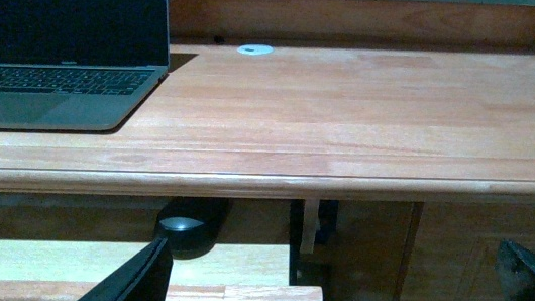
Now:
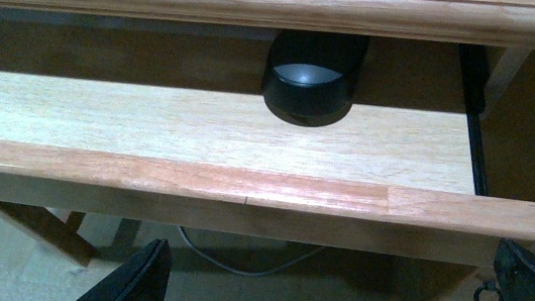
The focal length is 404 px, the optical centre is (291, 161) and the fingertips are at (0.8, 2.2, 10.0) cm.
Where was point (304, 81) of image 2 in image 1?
[179, 227]
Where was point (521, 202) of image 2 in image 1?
[308, 287]
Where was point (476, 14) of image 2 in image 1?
[269, 181]
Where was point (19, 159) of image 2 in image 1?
out of view
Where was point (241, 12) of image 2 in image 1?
[137, 186]
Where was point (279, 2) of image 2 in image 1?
[159, 180]
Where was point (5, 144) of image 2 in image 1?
out of view
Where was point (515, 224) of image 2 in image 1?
[302, 299]
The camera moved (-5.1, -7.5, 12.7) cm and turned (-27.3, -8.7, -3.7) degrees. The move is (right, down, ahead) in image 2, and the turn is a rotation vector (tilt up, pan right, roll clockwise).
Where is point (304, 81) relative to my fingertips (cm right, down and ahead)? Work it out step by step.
Same point in image 1: (179, 227)
Lens distortion: small
With the camera's turn undone = (179, 227) rotated by (27.3, 8.7, 3.7) degrees = (243, 25)
Parallax in x = 243 - 304 = -61 px
Pixels from centre = 243 - 291 = -48 px
Depth = (focal length * move right - pixels from centre * move ahead) / parallax = (404 * (-5.1) - (-48) * 12.7) / (-61) = (-2060.4 - (-609.6)) / (-61) = -1450.8 / (-61) = 23.8 cm
Right of the camera = (x - centre x) * depth / focal length = (304 - 291) * 23.8 / 404 = 0.8 cm
Down from the camera = (y - centre y) * depth / focal length = (81 - 161) * 23.8 / 404 = -4.7 cm
Offset = (right, down, depth) - fingertips = (0.8, -4.7, 23.8) - (0.8, 2.2, 10.0) = (0.0, -6.9, 13.8) cm
Between the fingers? no
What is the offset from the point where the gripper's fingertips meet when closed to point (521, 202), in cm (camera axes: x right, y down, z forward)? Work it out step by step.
Same point in image 1: (308, 287)
Lens distortion: small
With the camera's turn undone = (308, 287) rotated by (27.3, 8.7, 3.7) degrees = (368, 93)
Parallax in x = 368 - 521 = -153 px
Pixels from centre = 368 - 291 = 77 px
Depth = (focal length * move right - pixels from centre * move ahead) / parallax = (404 * (-5.1) - 77 * 12.7) / (-153) = (-2060.4 - 977.9) / (-153) = -3038.3 / (-153) = 19.9 cm
Right of the camera ~ 11.5 cm
Down from the camera ~ 2.0 cm
Offset = (right, down, depth) - fingertips = (11.5, 2.0, 19.9) - (0.8, 2.2, 10.0) = (10.7, -0.2, 9.9) cm
Between the fingers? no
